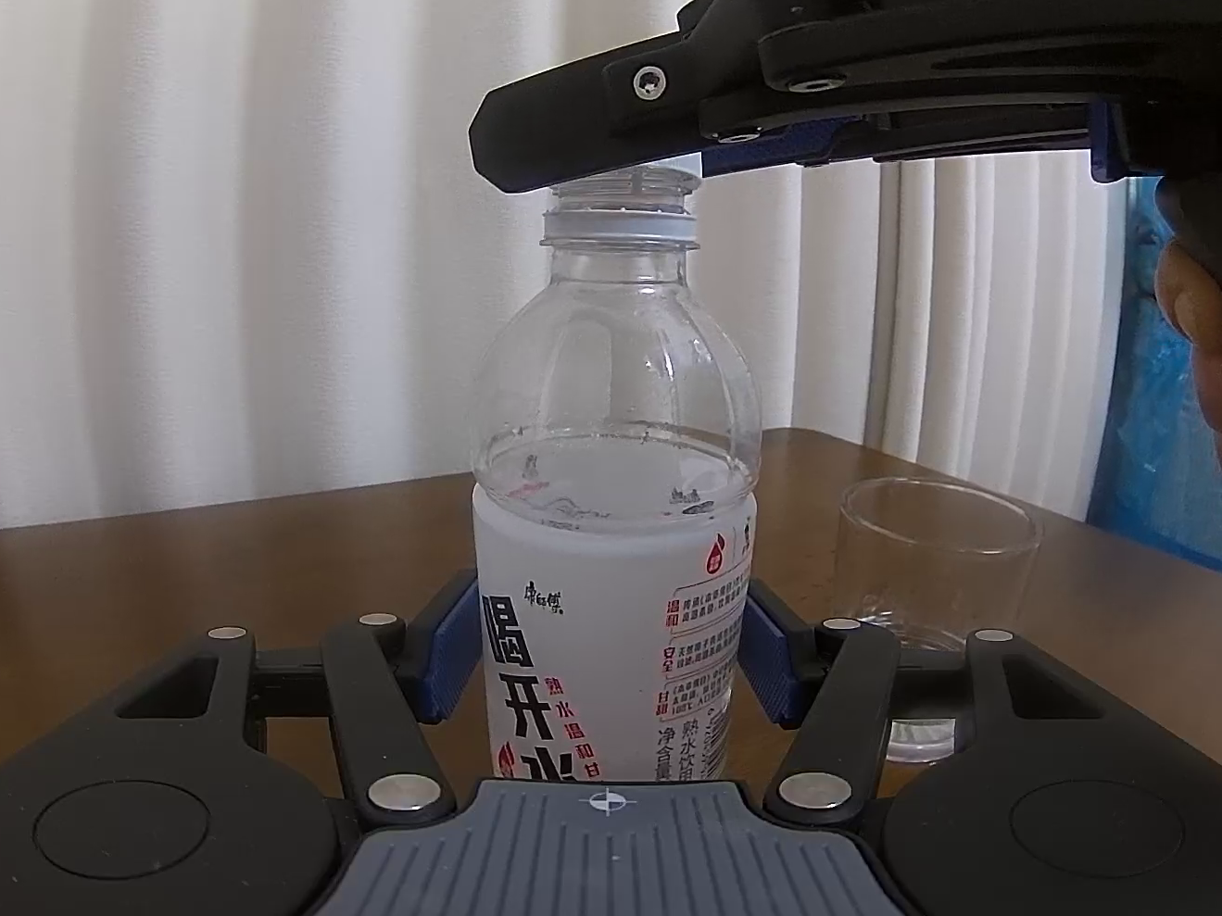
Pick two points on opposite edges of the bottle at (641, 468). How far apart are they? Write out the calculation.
Actual size: about 5.4 cm
Edges: (474, 473), (758, 466)
Size in pixels = sqrt((758 - 474)^2 + (473 - 466)^2) = 284 px
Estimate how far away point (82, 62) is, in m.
0.321
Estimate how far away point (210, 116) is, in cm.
38.7
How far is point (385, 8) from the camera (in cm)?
42.9
